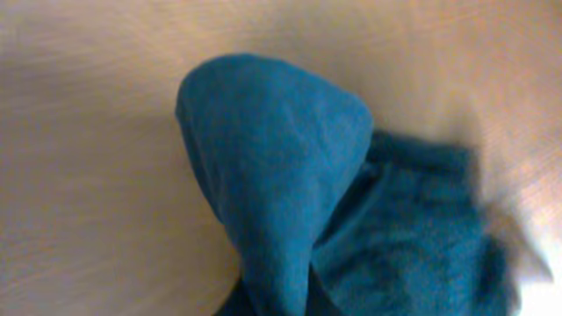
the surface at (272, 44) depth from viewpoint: 184 mm
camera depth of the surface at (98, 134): 140 mm
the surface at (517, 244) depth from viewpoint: 235 mm
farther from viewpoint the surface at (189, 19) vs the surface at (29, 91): The surface at (189, 19)
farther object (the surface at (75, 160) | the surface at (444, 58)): The surface at (444, 58)
